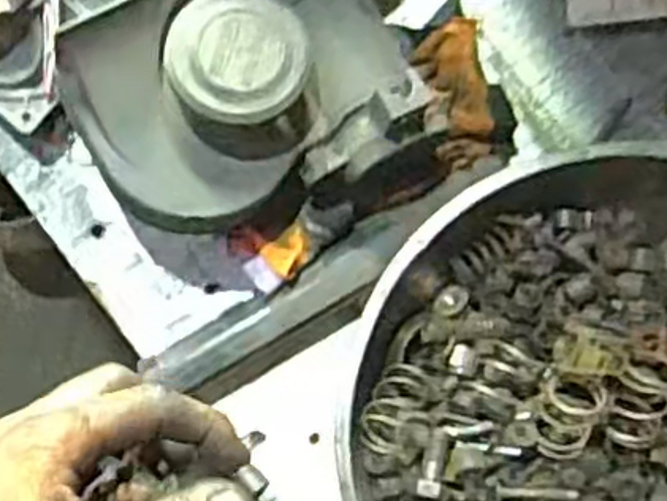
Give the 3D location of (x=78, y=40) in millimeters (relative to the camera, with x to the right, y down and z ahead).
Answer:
(-112, -92, 415)

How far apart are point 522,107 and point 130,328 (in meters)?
0.231

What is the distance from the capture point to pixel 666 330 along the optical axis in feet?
1.494

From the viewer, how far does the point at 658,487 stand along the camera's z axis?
0.477 meters

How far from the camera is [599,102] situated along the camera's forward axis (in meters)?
0.522

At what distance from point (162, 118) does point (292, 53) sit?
0.063 metres

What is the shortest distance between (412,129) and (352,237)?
66 millimetres

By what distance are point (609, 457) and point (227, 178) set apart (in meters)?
0.224

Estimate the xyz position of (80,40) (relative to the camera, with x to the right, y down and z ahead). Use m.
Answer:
(-0.112, -0.092, 0.415)

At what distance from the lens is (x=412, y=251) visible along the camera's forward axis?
430 mm

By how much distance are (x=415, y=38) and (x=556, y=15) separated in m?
0.073

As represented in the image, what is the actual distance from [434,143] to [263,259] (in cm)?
9.9

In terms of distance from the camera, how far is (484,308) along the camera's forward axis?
0.472 m

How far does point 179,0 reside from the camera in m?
0.420

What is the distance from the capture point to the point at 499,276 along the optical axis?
47.2cm

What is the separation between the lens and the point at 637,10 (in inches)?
20.00

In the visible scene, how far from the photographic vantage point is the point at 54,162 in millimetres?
492

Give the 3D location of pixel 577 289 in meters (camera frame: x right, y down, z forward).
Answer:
(0.109, 0.019, 0.466)
